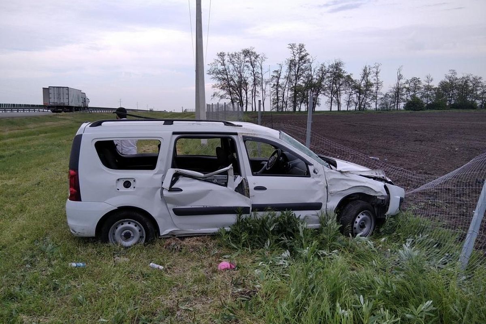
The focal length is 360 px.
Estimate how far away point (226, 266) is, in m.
3.910
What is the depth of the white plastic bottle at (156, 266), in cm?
394.3
